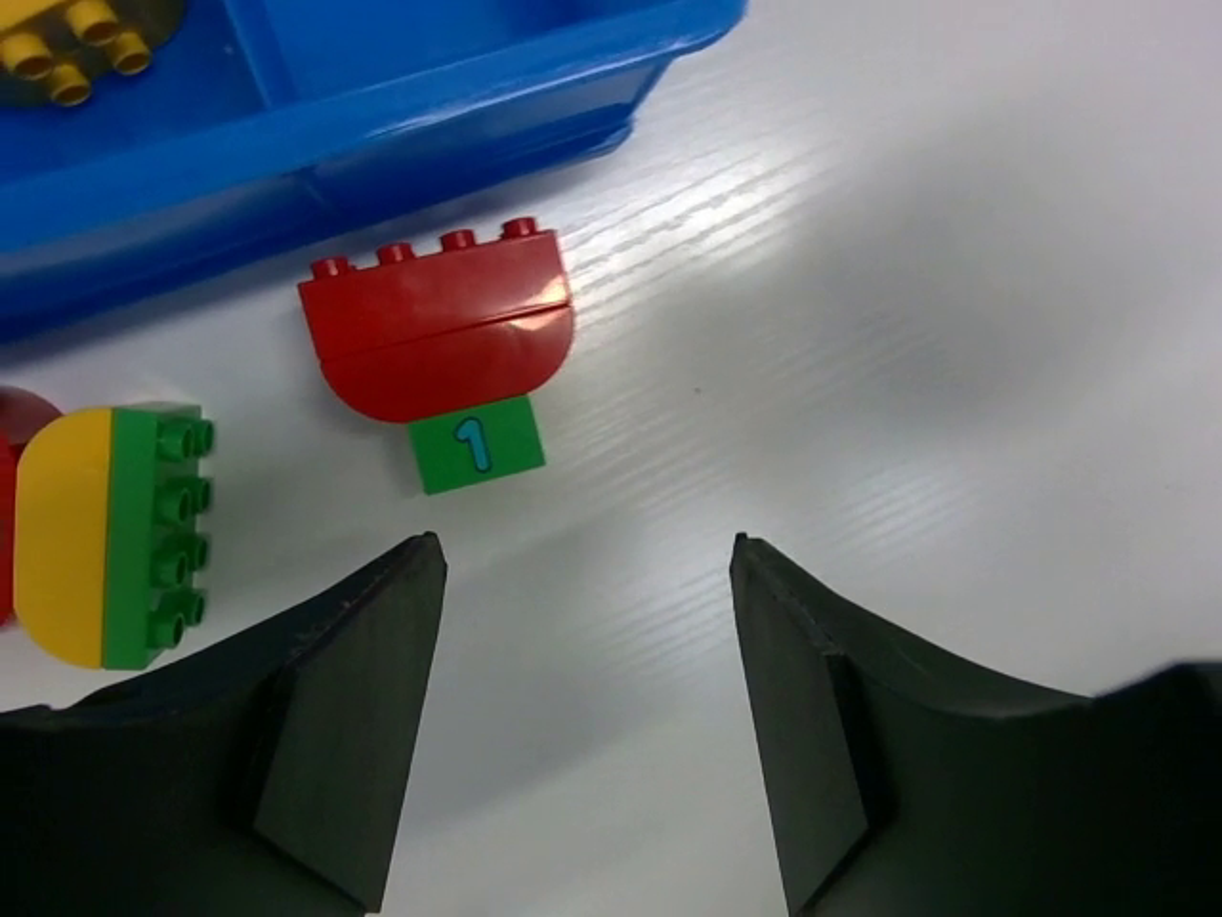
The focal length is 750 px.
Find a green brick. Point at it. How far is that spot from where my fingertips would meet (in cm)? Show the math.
Where the fingertips would meet: pixel (584, 553), depth ≈ 14.9 cm
Green brick: pixel (482, 444), depth ≈ 18.9 cm
Forward = object depth - fingertip depth = 18.9 - 14.9 = 4.0 cm
Right of the fingertips ≈ -2.8 cm
Down from the fingertips ≈ -2.2 cm
Straight-line distance = √(forward² + right² + down²) = √(4.0² + (-2.8)² + (-2.2)²) = 5.4 cm
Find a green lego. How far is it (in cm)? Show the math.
Pixel: (159, 440)
Edges: (107, 534), (204, 539)
Apparent size = √((204 - 107)² + (539 - 534)²) = 97 px
Actual size ≈ 2.5 cm
Distance from the camera = focal length × actual size / apparent size = 750 × 2.5 / 97 = 19.3 cm
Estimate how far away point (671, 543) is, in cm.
23.3
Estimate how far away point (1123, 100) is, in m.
0.247
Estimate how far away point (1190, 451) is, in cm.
26.8
